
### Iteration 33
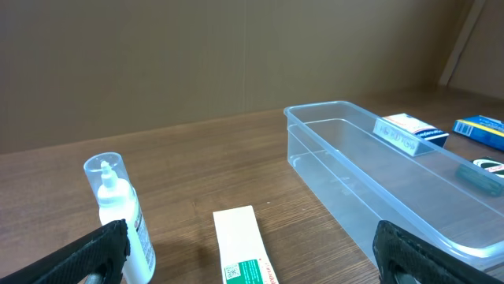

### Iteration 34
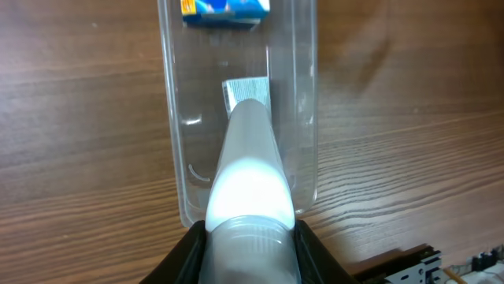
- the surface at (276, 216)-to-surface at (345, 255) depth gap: 319 mm.
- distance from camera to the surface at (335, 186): 375 mm.
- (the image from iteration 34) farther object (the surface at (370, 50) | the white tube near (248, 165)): The surface at (370, 50).
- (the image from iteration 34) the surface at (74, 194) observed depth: 275 mm.
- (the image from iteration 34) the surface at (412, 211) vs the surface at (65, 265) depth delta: 148 mm.
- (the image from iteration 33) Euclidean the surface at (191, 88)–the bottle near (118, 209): 408 mm.
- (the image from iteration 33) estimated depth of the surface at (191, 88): 583 mm.
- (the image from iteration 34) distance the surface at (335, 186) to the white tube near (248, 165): 322 mm.
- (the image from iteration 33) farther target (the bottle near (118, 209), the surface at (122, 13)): The surface at (122, 13).
